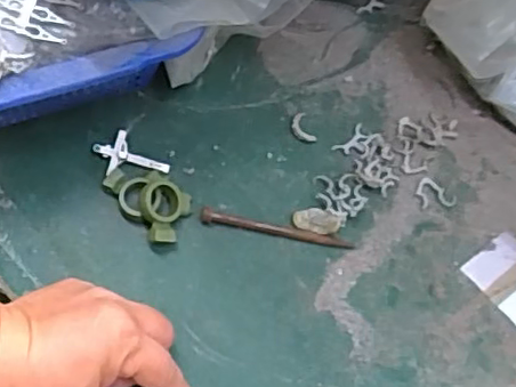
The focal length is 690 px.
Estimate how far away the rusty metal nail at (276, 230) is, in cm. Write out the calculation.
Endpoints: (200, 214), (352, 248)
Physical size ~ 9.6 cm
Size in the image = sqrt((352 - 200)**2 + (248 - 214)**2) = 156 px
Depth = focal length * physical size / size in the image = 690 * 9.6 / 156 = 42.5 cm
